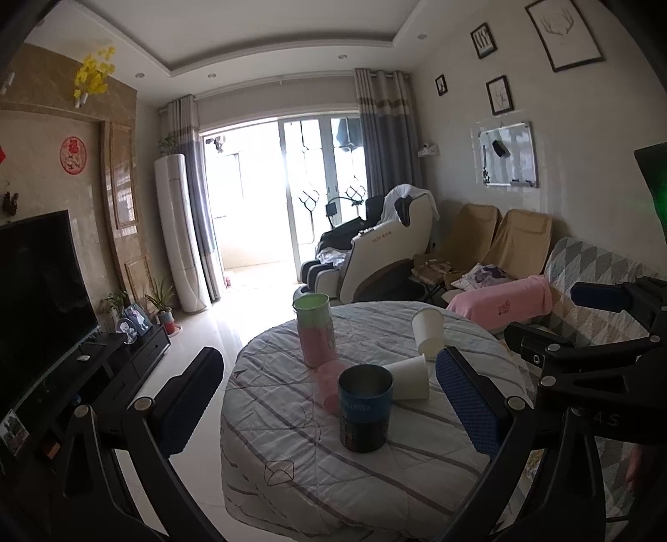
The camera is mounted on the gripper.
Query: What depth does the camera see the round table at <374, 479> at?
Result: 9.0 inches
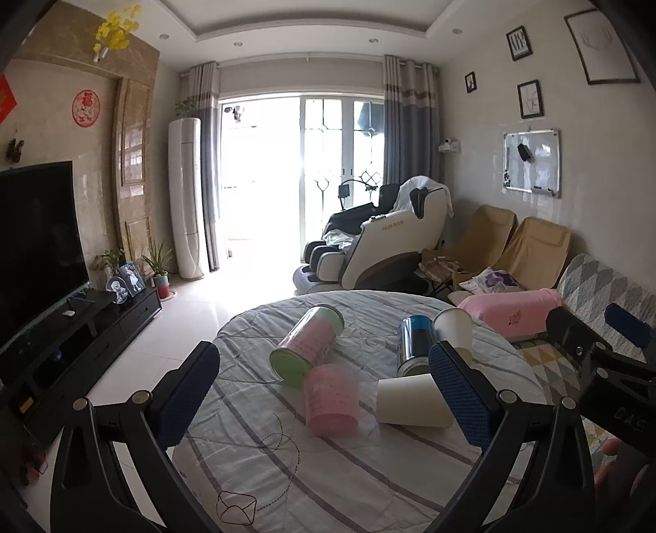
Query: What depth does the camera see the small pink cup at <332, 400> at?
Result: 9.2 inches
